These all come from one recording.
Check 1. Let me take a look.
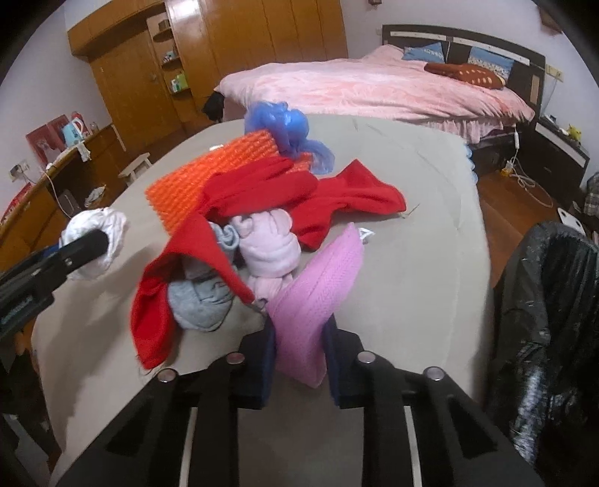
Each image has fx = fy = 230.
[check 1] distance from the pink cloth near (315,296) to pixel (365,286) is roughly 55 mm
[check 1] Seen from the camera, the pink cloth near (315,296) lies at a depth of 106 mm.
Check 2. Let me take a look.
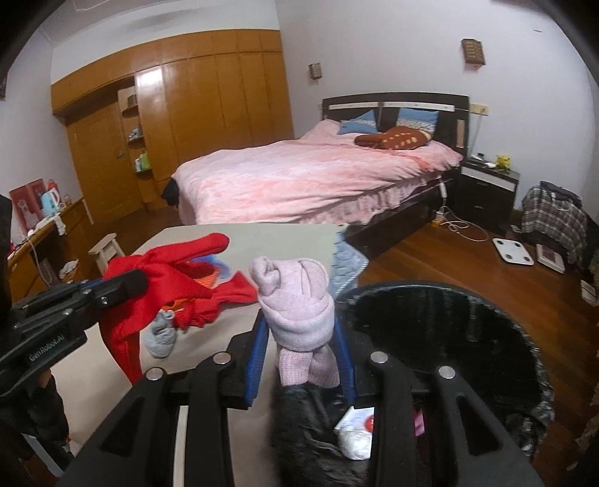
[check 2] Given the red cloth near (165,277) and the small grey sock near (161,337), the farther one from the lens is the small grey sock.
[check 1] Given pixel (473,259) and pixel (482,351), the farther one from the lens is pixel (473,259).
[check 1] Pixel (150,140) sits 2623 mm from the camera.
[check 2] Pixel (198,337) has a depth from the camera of 302 mm.
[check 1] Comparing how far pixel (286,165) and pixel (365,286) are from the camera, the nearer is pixel (365,286).
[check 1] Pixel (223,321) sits 146 mm from the camera.
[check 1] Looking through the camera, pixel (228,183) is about 159 mm away.
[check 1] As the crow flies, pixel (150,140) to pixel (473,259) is 3868 mm.
